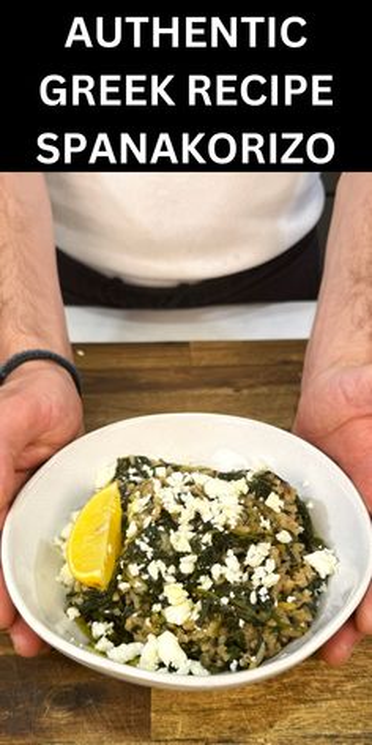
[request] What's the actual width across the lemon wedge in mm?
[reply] 30 mm
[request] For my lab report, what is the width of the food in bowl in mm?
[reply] 158 mm
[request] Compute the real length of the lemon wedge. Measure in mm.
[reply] 64 mm
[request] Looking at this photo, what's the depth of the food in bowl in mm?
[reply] 774 mm
